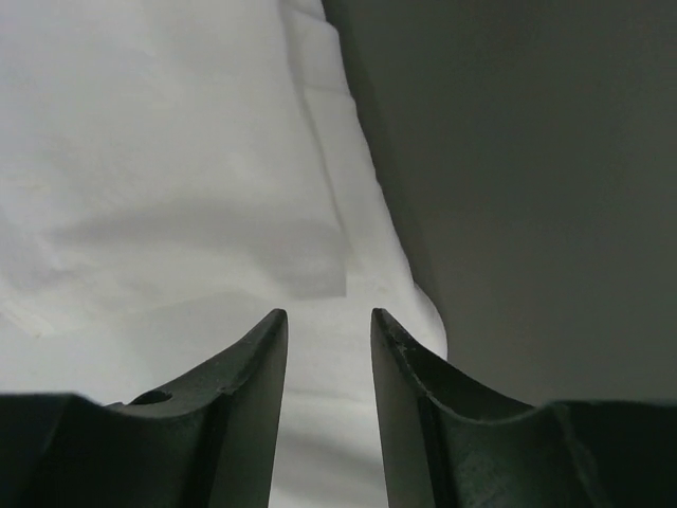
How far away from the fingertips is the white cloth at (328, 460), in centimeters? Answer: I'd put it at 12.9 centimeters.
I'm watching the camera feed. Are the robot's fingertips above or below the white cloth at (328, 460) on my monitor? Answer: In the image, the robot's fingertips are above the white cloth at (328, 460).
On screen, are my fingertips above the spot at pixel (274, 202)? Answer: No.
